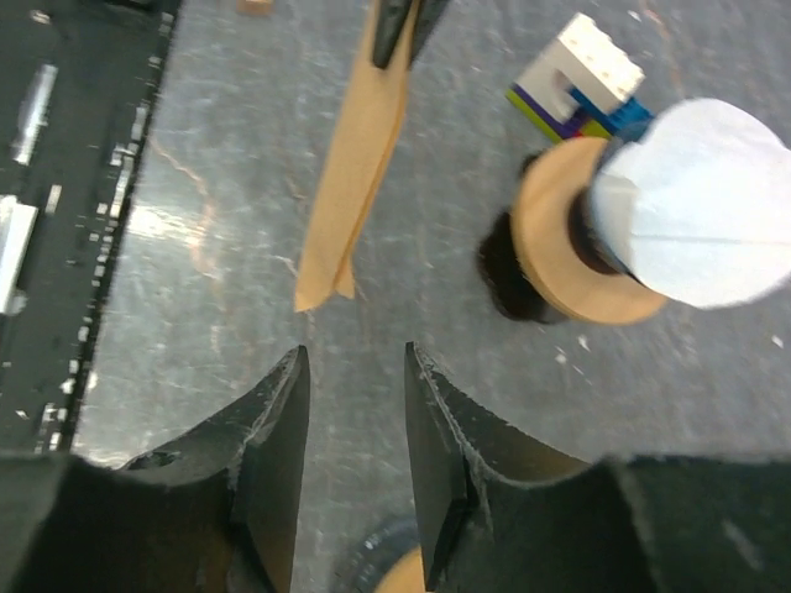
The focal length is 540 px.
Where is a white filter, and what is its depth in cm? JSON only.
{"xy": [701, 209], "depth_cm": 24.7}
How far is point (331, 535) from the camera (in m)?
0.354
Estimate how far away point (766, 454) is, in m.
0.454
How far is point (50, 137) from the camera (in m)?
0.345
